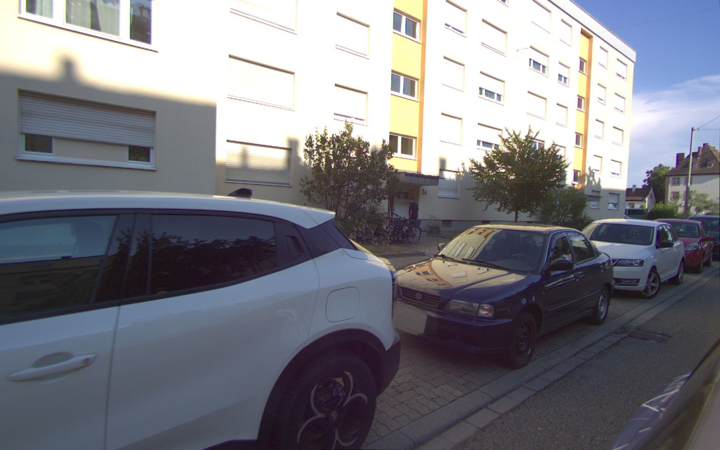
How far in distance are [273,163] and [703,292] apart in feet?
40.5

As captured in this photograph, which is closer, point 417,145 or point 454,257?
point 454,257

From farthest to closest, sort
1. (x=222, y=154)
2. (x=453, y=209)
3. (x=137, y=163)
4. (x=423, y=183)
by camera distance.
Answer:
(x=453, y=209), (x=423, y=183), (x=222, y=154), (x=137, y=163)

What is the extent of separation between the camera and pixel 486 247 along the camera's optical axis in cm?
573

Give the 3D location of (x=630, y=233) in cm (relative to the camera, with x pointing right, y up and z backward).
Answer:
(684, -32, -926)

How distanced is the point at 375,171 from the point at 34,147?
9.17 m

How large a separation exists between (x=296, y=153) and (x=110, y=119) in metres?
6.47

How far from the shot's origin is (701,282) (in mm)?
8923

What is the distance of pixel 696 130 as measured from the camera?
37022 millimetres

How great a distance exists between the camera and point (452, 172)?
19.6 m

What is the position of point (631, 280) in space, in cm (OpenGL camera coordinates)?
(511, -106, -687)

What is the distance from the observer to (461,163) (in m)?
19.8

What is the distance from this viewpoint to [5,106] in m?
7.45

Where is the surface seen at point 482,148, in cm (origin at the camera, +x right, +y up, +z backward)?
(711, 387, -2081)

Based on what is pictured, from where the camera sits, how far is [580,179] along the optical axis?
2919 centimetres

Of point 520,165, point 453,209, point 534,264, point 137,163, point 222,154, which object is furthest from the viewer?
point 453,209

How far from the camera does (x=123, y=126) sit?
28.8 ft

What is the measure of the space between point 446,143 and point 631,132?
25.4 meters

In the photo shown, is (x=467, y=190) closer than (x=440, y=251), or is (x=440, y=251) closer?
(x=440, y=251)

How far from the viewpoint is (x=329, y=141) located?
1242 cm

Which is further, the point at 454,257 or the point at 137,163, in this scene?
the point at 137,163

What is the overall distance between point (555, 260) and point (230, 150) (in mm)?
11143

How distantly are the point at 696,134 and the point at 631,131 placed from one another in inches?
387
